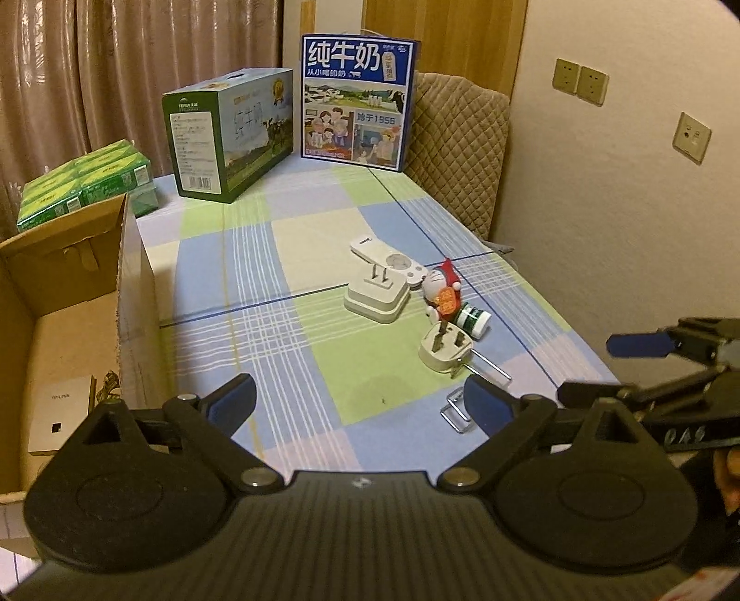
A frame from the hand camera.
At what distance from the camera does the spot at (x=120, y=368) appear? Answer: Estimated at 15.7 centimeters.
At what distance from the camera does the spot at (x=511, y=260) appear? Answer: Estimated at 106.3 centimeters.
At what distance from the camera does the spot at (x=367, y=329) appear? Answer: Estimated at 37.1 centimeters.
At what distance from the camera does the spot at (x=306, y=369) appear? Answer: Estimated at 32.8 centimeters.
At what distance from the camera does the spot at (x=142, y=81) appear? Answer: Estimated at 101.7 centimeters.
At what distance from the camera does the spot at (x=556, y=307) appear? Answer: Estimated at 92.3 centimeters.
